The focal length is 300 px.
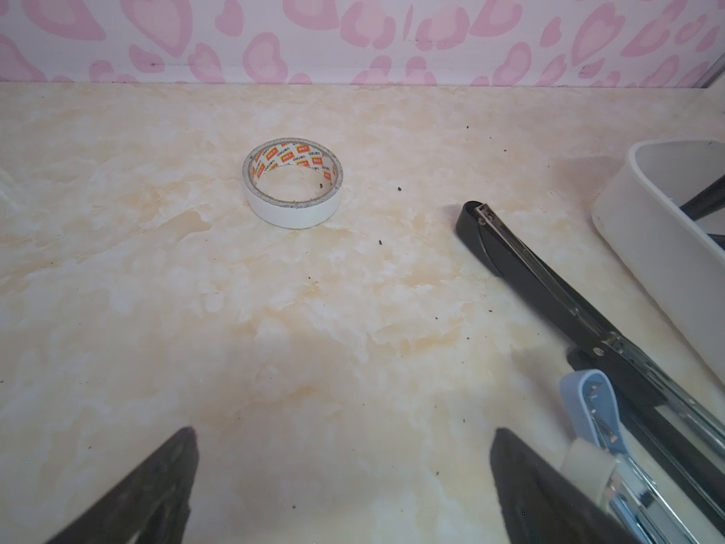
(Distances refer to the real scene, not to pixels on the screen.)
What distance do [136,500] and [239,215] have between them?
0.23m

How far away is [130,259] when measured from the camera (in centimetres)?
22.9

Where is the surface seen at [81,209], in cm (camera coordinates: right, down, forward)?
(-24.3, -5.0, 24.5)

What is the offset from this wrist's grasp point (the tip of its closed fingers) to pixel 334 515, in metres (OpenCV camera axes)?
(-0.009, 0.076, 0.075)

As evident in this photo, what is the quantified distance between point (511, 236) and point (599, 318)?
0.08 metres

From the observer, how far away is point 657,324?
0.28m

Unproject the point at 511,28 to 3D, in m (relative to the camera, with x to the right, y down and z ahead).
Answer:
(0.210, -0.323, 0.448)

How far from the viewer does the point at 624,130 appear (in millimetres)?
451

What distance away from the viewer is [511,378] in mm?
230

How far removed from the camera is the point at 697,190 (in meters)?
0.37

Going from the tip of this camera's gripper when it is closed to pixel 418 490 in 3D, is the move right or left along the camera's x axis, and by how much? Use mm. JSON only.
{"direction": "right", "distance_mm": 40}

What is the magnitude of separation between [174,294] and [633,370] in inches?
12.78

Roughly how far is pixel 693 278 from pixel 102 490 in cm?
42.4

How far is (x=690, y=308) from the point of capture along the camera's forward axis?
0.859ft

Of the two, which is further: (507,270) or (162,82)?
(162,82)

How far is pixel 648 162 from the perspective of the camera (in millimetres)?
316

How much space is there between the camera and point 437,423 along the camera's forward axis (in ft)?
0.67

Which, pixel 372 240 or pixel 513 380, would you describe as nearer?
pixel 513 380

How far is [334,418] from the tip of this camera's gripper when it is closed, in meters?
0.11

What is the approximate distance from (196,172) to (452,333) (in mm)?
273

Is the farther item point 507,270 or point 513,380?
point 507,270

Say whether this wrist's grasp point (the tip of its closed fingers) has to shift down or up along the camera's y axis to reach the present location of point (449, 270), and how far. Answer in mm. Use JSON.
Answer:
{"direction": "up", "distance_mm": 52}

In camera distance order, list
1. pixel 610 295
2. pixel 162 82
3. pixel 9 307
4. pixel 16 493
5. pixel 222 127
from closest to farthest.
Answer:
pixel 16 493 < pixel 9 307 < pixel 610 295 < pixel 222 127 < pixel 162 82

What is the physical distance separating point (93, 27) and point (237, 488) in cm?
47.6

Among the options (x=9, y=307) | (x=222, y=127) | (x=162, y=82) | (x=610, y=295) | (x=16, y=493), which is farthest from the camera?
(x=162, y=82)

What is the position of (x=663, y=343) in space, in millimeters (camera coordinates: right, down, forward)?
(245, 55, 268)

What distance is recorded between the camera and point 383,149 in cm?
35.0
